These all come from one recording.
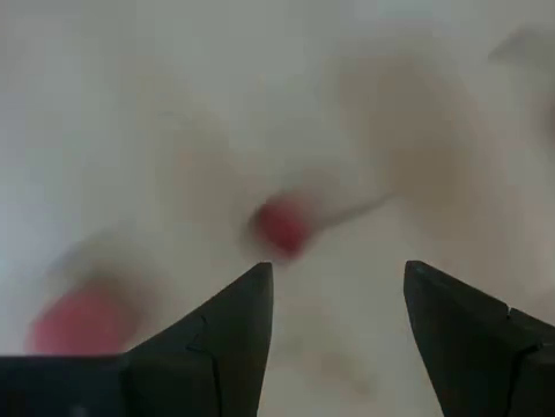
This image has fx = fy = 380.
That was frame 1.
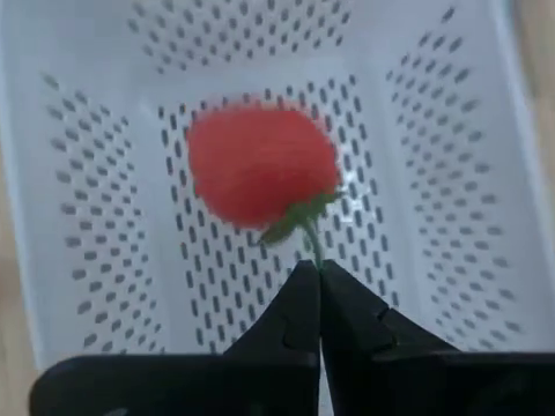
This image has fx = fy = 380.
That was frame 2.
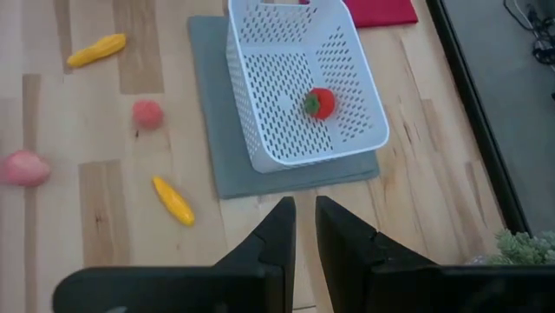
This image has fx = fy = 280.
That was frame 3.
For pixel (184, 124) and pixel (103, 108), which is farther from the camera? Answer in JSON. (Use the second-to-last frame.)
{"result": "pixel (184, 124)"}
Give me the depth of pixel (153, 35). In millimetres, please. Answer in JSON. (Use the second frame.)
{"result_mm": 154}
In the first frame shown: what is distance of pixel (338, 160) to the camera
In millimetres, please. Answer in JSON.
{"result_mm": 137}
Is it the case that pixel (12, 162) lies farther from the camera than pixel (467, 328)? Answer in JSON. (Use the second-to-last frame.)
{"result": false}
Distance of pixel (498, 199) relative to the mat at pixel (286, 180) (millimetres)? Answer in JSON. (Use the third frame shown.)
{"result_mm": 377}
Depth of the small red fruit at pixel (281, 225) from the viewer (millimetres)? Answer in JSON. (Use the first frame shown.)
{"result_mm": 135}
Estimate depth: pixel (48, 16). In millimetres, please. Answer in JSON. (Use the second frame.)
{"result_mm": 120}
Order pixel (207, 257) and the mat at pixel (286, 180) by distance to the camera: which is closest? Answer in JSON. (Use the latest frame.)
{"result": "pixel (207, 257)"}
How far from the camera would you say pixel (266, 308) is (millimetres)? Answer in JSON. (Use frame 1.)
{"result_mm": 90}
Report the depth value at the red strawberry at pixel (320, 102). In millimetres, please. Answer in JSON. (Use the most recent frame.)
{"result_mm": 352}
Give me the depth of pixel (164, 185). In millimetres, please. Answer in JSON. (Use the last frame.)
{"result_mm": 292}
